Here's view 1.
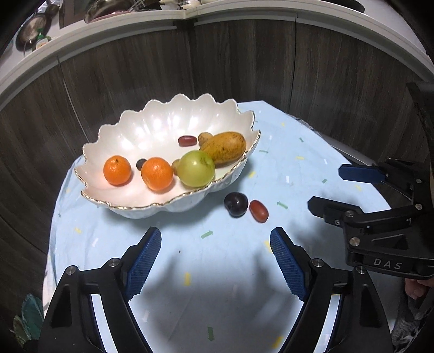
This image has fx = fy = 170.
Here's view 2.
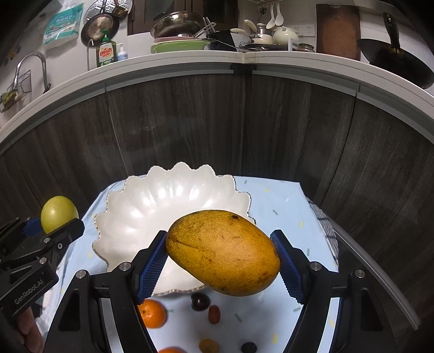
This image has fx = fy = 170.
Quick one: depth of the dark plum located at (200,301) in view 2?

18.0 centimeters.

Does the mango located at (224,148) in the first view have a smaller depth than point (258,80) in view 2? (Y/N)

Y.

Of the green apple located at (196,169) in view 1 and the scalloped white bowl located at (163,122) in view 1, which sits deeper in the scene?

The scalloped white bowl.

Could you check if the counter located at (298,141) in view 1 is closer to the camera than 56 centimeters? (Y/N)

Y.

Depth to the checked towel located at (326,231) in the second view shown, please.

28.0 centimeters.

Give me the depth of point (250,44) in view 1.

33.6 centimeters.

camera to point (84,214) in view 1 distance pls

20.0 centimeters.

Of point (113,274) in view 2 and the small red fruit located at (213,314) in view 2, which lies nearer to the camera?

Point (113,274) in view 2.

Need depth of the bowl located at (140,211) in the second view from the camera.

32.5 centimeters.

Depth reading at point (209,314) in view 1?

12.2 centimeters.

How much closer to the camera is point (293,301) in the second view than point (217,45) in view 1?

21.1 centimeters.

